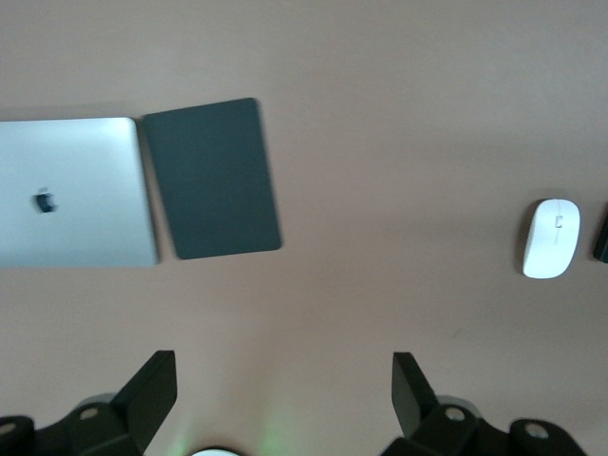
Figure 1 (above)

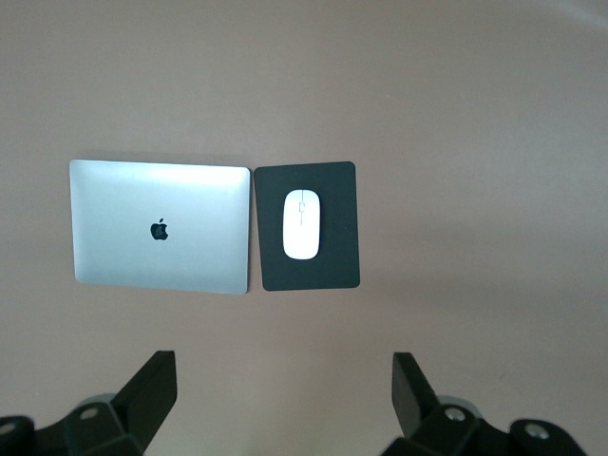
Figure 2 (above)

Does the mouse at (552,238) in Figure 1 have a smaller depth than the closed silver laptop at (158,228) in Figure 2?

Yes.

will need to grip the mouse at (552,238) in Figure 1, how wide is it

6.2 centimeters.

